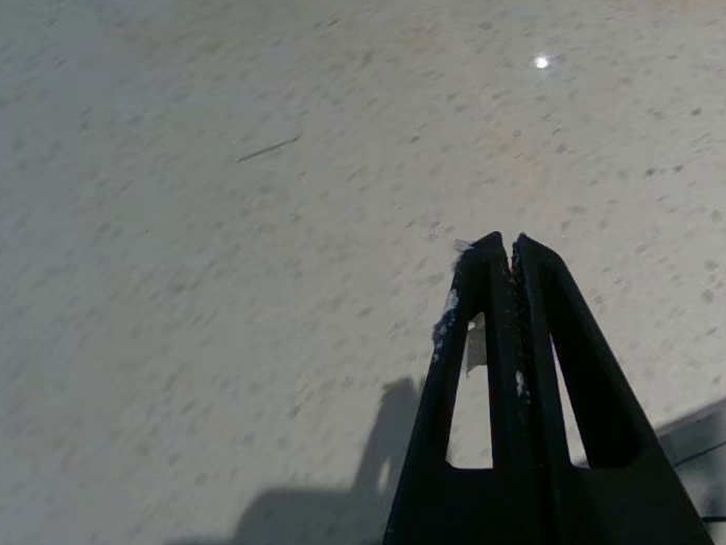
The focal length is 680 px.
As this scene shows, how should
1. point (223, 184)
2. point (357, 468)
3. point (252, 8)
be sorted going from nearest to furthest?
point (357, 468)
point (223, 184)
point (252, 8)

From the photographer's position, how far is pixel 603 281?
23.4 centimetres

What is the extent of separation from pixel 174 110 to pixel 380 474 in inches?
6.39

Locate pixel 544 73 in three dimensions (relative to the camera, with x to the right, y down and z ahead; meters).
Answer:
(0.074, -0.080, 0.271)

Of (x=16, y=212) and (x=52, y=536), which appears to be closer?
(x=52, y=536)

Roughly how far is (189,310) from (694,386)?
0.174 meters

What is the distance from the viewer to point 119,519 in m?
0.223

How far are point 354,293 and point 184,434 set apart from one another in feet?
0.239

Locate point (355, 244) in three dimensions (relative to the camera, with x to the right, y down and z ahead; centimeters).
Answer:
(-0.2, -1.0, 25.0)

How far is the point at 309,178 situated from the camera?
26.3cm

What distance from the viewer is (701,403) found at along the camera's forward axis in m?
0.213

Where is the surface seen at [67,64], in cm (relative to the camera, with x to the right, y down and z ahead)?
(-11.8, -8.4, 29.5)

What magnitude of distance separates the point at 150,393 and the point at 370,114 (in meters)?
0.130

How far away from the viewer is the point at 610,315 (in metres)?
0.228

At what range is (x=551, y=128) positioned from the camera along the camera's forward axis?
10.27 inches

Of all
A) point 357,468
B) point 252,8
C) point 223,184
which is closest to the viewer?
point 357,468

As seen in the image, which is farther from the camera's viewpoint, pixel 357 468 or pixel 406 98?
pixel 406 98

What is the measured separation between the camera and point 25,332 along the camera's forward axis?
0.251m

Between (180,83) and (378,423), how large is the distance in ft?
0.521

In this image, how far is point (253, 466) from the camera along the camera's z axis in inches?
8.83

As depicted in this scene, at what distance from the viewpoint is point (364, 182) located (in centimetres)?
26.0

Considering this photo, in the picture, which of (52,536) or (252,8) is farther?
(252,8)

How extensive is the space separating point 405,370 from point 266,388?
0.047 metres
